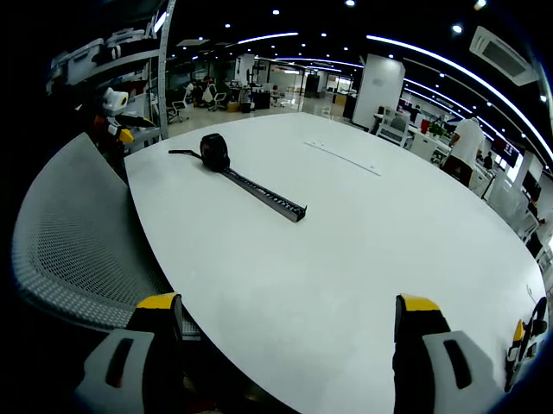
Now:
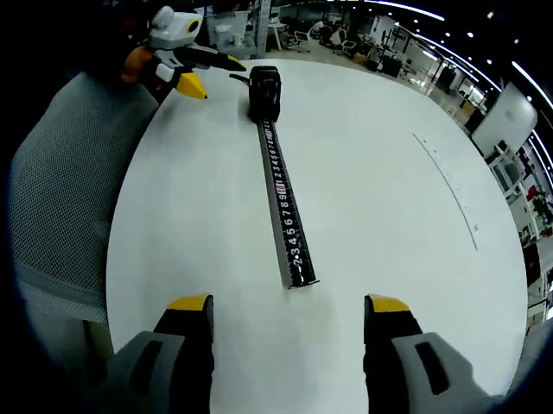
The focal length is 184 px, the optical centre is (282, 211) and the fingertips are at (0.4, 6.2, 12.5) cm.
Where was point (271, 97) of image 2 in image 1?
[222, 155]
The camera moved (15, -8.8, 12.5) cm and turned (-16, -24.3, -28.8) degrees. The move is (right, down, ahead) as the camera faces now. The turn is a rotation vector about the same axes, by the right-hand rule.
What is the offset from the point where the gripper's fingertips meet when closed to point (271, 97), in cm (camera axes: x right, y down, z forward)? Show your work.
In image 1: (222, 155)
Lens distortion: large, but it has little effect on this depth
Without the rotation = (222, 155) rotated by (16, 24.3, 28.8) degrees = (350, 89)
Parallax in x = 350 − 271 = 79 px
Pixels from centre = 350 − 282 = 68 px
Depth = (focal length × move right − pixels from centre × move ahead) ÷ parallax = (184 × 15 − 68 × 12.5) ÷ 79 = (2760 − 850) ÷ 79 = 1910 ÷ 79 = 24.2 cm
Right of the camera ≈ -1.7 cm
Down from the camera ≈ -17.5 cm
From the fingertips = (right, down, depth) − fingertips = (-1.7, -17.5, 24.2) − (0.4, 6.2, 12.5) = (-2.1, -23.7, 11.7) cm
Between the fingers? no
